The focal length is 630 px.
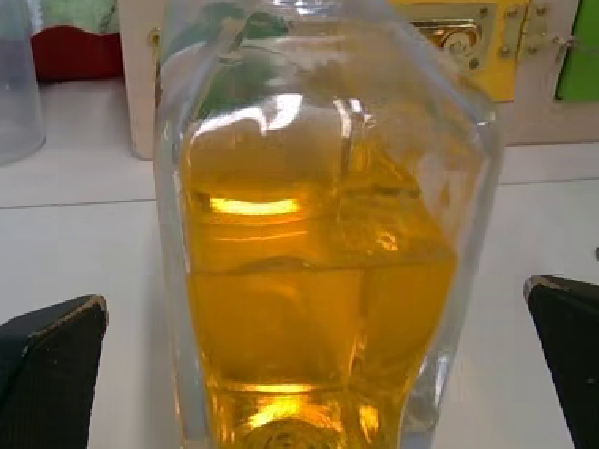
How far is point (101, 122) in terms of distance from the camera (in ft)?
1.226

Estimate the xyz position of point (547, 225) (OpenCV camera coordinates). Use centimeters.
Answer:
(11.1, 0.1, 28.7)

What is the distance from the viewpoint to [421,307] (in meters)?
0.104

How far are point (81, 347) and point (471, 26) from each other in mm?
281

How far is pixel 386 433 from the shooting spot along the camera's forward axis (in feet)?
0.418

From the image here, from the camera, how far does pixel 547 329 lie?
0.096 m

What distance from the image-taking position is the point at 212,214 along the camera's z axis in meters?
0.093

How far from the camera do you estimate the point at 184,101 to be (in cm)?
9.3

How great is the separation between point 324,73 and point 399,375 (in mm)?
55

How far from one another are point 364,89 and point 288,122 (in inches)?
0.55

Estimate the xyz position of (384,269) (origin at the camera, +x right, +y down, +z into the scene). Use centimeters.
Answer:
(1.3, 0.7, 10.0)

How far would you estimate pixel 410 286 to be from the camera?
0.102 metres

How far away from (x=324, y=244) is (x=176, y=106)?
0.031 metres

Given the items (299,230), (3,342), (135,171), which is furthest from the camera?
(135,171)

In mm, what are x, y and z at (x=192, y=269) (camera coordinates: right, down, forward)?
(-17, 7, 97)

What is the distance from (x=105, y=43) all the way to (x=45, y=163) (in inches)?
4.02

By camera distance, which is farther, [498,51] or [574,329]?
[498,51]

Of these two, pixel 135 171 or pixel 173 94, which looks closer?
pixel 173 94

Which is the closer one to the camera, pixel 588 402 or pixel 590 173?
pixel 588 402

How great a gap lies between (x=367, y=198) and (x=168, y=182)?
30 millimetres

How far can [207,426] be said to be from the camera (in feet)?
0.404

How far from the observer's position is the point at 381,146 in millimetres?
94

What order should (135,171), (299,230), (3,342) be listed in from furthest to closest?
(135,171) > (299,230) > (3,342)
